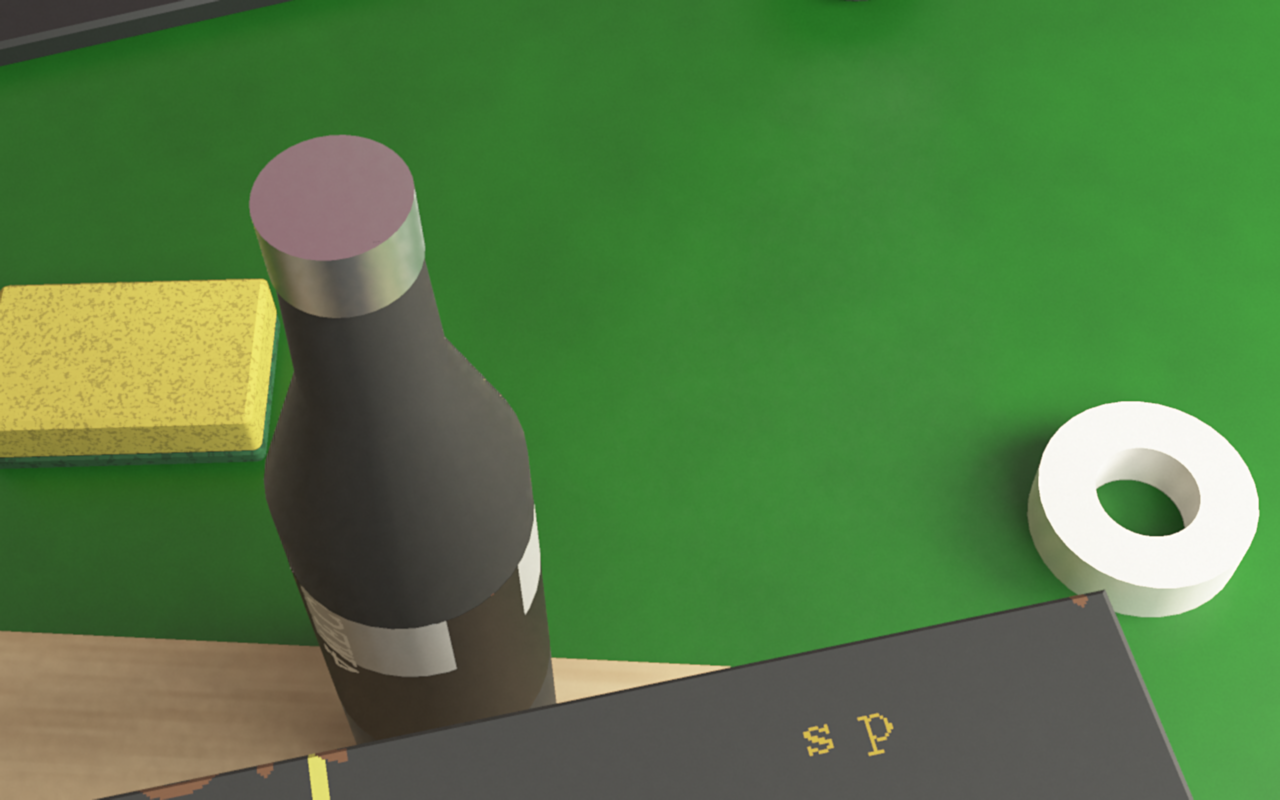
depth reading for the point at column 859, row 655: 20.0 cm
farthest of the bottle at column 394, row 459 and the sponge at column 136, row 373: the sponge
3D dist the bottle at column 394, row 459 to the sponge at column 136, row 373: 22.0 cm
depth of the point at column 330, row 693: 50.5 cm
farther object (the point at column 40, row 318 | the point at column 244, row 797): the point at column 40, row 318
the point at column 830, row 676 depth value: 19.9 cm
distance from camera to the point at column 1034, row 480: 53.8 cm
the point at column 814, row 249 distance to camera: 59.9 cm
